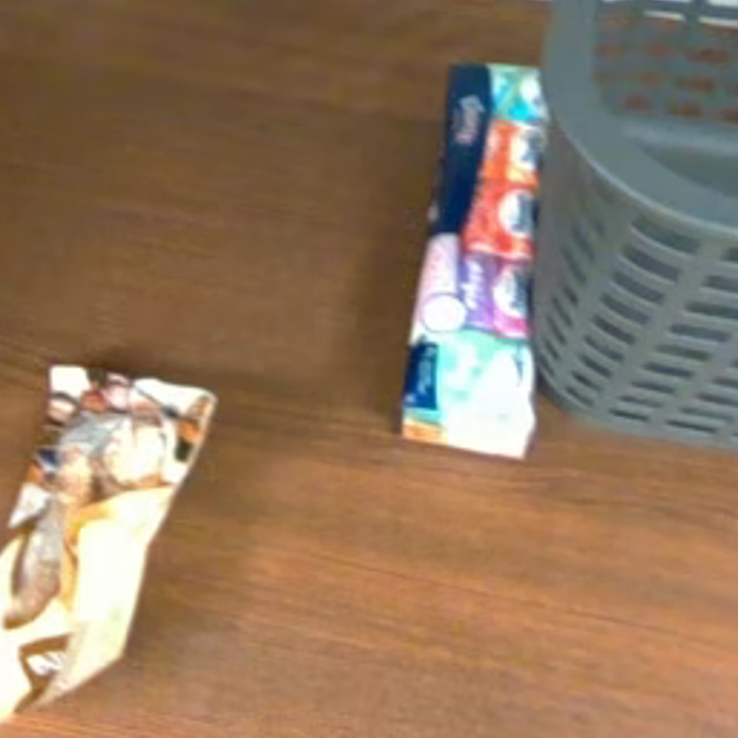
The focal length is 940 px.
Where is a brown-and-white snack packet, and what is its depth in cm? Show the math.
Location: (127, 423)
Edges: (8, 715), (136, 380)
Span in the image = sqrt((136 - 8)**2 + (715 - 380)**2) = 359 px
Physical span ~ 18.1 cm
Distance = focal length * physical span / span in the image = 940 * 18.1 / 359 = 47.4 cm
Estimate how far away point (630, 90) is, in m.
0.638
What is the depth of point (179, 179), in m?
0.665
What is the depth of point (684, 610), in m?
0.508
